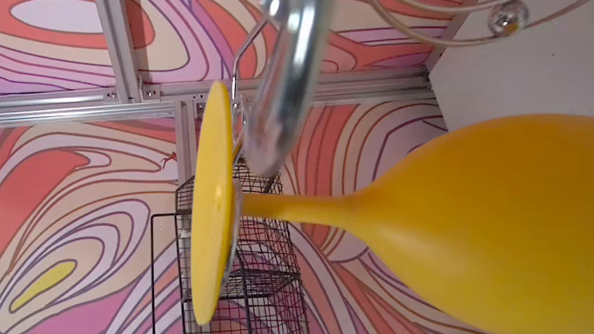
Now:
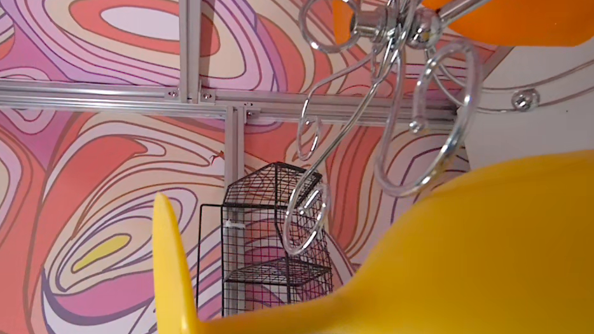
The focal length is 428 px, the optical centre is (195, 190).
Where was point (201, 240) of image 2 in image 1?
[154, 258]
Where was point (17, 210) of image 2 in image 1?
out of view
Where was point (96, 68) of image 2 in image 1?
[21, 76]
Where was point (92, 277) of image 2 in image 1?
[34, 314]
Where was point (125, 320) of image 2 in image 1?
out of view
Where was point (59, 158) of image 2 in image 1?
out of view
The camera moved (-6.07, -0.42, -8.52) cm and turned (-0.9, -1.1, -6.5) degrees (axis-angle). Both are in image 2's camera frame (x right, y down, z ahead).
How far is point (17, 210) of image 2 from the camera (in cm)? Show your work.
In image 1: out of view, so can't triangulate
Estimated depth ≈ 70.4 cm
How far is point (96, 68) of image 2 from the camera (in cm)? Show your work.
In image 1: (21, 76)
Lens distortion: small, but non-square pixels can throw off triangulation
Estimated depth ≈ 73.5 cm
